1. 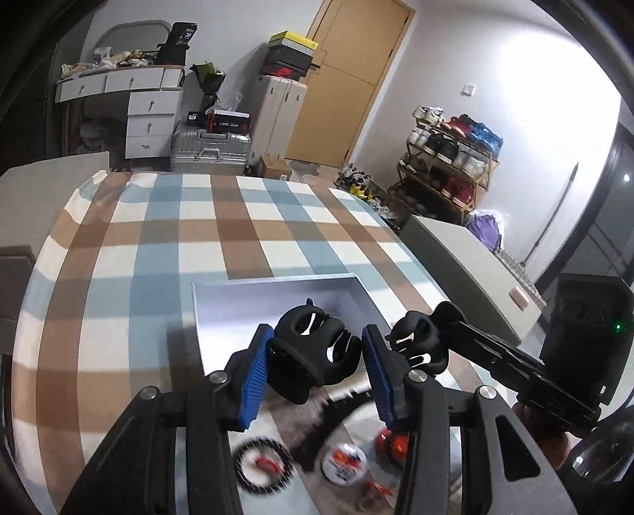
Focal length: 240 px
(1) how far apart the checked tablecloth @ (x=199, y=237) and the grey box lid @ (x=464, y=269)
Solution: 20.6in
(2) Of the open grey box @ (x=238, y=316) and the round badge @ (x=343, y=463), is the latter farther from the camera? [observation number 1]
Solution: no
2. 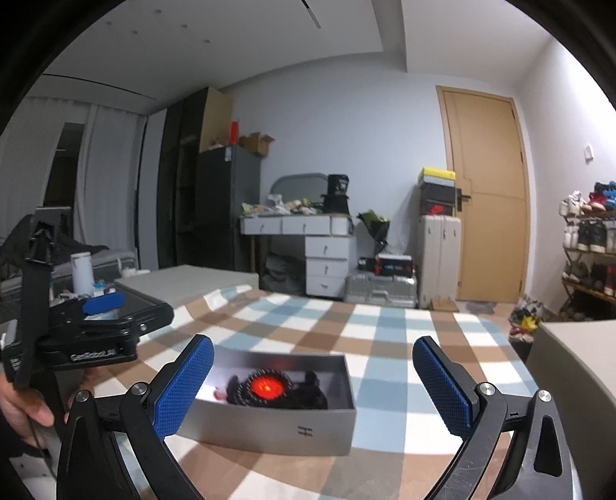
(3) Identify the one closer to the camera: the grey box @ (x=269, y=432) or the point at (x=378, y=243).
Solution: the grey box @ (x=269, y=432)
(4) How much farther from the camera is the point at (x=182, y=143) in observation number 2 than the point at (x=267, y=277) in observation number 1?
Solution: 77.5in
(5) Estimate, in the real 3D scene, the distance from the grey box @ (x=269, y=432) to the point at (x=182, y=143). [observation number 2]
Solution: 114.9in
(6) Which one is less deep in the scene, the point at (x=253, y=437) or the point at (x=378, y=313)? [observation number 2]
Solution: the point at (x=253, y=437)
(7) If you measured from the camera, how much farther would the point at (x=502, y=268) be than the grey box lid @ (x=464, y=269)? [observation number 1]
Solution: 6.2in
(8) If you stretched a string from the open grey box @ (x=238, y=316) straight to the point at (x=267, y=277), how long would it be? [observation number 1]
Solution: 3.6in
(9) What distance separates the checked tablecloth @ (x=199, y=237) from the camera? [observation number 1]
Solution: 13.1in
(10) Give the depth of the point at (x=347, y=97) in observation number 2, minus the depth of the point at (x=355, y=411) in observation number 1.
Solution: 72.6in
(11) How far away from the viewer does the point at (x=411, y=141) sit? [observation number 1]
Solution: 58.0in
